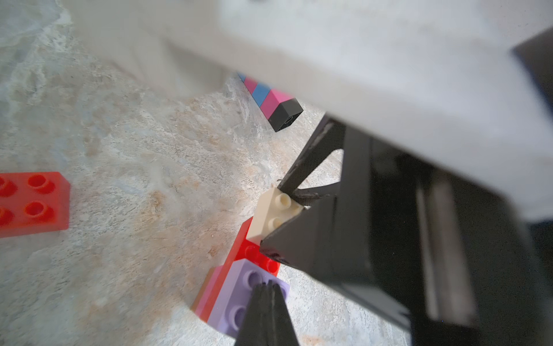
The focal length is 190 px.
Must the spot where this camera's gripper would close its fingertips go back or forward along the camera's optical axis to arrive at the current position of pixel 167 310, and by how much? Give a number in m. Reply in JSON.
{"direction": "forward", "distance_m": 0.044}

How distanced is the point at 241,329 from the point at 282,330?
0.014 m

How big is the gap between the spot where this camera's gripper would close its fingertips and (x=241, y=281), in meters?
0.015

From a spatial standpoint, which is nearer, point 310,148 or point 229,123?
point 310,148

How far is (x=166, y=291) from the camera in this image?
0.142m

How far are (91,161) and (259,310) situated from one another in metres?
0.163

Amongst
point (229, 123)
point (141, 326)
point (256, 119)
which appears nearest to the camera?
point (141, 326)

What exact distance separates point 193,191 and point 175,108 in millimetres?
84

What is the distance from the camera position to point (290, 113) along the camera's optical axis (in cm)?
23.3

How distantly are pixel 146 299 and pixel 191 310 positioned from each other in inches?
1.27

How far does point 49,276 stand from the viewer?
11.8 cm

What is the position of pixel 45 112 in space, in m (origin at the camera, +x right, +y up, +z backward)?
(-0.168, 0.049, -0.146)

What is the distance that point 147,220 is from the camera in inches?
5.96

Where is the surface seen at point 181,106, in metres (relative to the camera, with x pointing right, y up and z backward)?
(-0.089, 0.071, -0.199)

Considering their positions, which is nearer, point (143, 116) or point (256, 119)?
point (143, 116)

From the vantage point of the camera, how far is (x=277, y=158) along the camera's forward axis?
0.773 feet

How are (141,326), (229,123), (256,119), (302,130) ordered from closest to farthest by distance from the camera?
1. (141,326)
2. (229,123)
3. (256,119)
4. (302,130)

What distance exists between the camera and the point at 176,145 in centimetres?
18.2

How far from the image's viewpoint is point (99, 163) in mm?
150

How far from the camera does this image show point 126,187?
0.501ft

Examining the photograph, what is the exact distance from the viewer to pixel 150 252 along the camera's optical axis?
0.145 metres

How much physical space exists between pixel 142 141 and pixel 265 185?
121 mm

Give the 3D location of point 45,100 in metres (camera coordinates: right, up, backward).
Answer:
(-0.171, 0.059, -0.148)

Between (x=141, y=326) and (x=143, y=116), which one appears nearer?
(x=141, y=326)

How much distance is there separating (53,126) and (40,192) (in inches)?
2.27

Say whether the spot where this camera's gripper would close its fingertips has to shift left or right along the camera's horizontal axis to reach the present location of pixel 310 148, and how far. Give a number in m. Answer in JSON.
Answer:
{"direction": "right", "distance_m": 0.020}

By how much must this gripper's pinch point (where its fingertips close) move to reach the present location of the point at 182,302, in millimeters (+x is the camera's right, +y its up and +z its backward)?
(-64, -34, -50)
